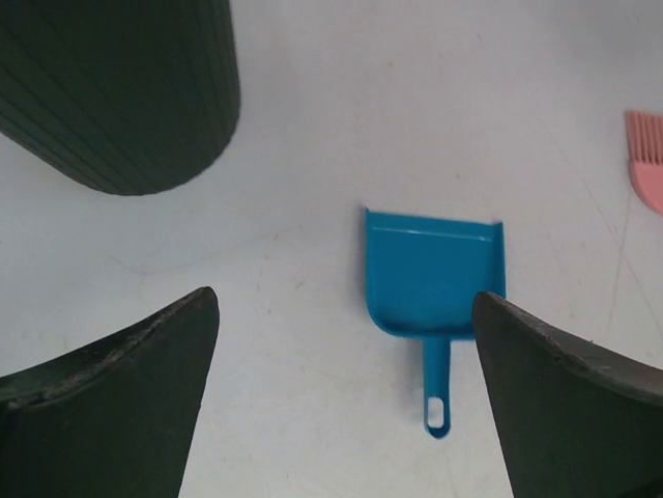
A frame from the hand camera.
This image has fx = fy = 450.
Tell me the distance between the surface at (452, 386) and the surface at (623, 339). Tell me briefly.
approx 162 mm

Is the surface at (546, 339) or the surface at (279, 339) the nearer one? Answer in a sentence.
That would be the surface at (546, 339).

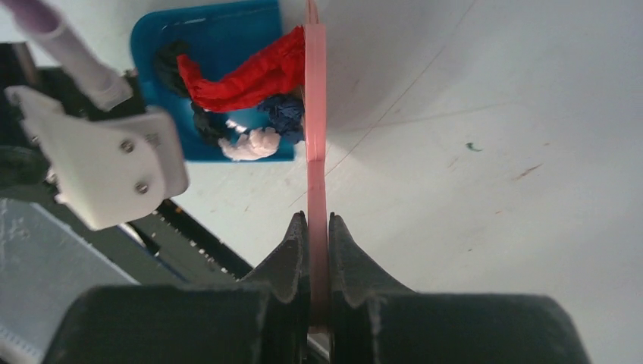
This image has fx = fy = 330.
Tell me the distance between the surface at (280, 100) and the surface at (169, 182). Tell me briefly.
approx 121 mm

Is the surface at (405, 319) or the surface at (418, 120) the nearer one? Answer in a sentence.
That would be the surface at (405, 319).

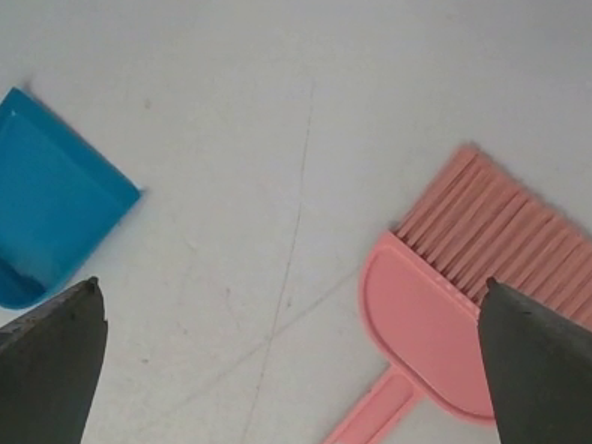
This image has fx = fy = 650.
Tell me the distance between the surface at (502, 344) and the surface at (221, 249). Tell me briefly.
approx 273 mm

